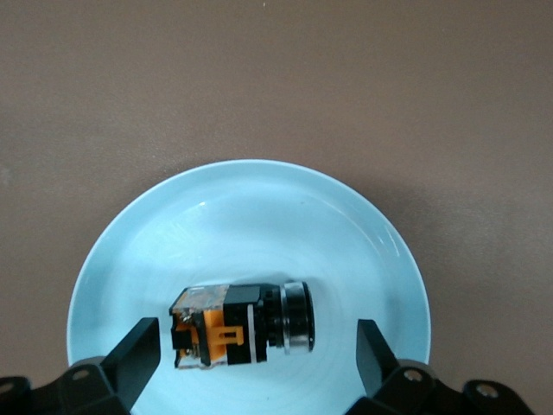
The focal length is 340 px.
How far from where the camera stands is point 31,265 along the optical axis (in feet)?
0.594

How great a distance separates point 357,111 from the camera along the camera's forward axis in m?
0.184

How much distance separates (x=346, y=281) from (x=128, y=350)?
0.111 m

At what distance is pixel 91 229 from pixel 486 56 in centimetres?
23.8

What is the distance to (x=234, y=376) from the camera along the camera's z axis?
18.6cm

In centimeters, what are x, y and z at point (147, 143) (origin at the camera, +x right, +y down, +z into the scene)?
(-7.1, -3.6, 18.0)

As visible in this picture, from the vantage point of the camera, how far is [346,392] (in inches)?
7.38

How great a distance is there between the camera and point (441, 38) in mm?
183

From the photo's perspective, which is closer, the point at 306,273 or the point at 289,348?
the point at 289,348

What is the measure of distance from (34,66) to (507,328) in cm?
30.2

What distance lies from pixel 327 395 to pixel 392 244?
93 mm

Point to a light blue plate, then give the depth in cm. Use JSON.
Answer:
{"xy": [258, 217], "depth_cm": 17.9}

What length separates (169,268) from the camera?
0.588ft

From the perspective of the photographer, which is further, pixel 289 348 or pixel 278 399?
pixel 278 399

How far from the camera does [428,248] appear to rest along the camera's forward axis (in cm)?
19.1

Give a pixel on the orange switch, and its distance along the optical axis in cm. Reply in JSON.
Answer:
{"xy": [241, 325], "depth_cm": 15.3}

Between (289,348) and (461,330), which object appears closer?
(289,348)

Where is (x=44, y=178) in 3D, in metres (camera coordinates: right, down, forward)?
(-0.126, -0.018, 0.178)

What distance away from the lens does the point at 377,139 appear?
7.30 inches
